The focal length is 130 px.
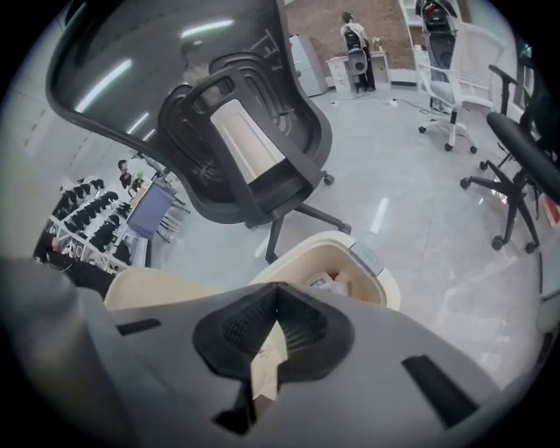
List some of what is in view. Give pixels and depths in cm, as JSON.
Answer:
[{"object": "bin", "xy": [385, 282], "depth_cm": 15.9}]

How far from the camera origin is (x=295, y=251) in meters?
0.262

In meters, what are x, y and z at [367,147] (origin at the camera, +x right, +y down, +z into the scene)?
(0.715, -0.590, 0.892)

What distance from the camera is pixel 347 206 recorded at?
0.707 meters

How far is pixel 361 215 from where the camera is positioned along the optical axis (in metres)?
0.645

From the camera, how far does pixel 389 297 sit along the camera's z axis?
0.143m

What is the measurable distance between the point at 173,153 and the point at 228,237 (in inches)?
35.91

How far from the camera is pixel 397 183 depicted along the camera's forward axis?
0.632 m

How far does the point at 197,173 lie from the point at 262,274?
0.314 m

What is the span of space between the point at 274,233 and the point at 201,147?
479 mm

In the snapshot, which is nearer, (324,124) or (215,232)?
(324,124)

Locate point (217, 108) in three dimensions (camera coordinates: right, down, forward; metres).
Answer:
(-0.107, -0.188, 0.174)

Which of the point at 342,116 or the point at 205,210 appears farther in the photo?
the point at 342,116

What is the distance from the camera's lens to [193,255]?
1.211 metres

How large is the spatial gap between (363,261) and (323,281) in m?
0.302

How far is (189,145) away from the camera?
0.264 m

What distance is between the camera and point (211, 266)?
1010 mm

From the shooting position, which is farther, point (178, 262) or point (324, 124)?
point (178, 262)
